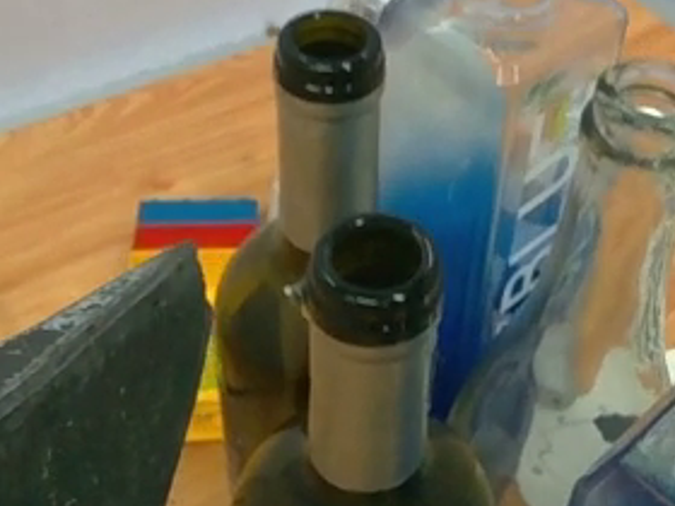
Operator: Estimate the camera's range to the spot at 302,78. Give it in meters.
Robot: 0.261 meters
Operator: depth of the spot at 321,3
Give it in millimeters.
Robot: 779 millimeters
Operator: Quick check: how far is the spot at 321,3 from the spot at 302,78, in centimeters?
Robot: 53.7 centimeters
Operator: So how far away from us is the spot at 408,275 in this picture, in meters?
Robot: 0.218 meters
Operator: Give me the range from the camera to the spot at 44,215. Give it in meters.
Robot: 0.623 meters
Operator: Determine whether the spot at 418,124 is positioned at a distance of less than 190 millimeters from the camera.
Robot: nope
